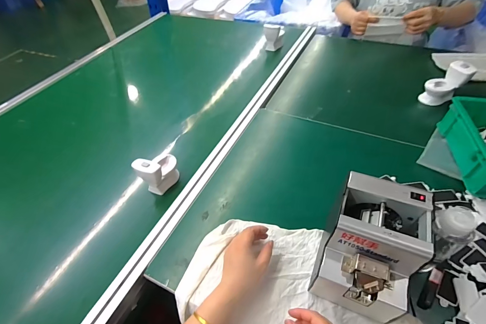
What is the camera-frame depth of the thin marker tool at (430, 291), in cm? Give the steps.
Opposite edges: (439, 268), (422, 309)
Physical size parallel to the image plane ≈ 7.7 cm
Size in pixels = √((439 − 422)² + (309 − 268)²) = 44 px
Focal length ≈ 260 px
Distance from the camera = focal length × physical size / size in pixels = 260 × 7.7 / 44 = 45.5 cm
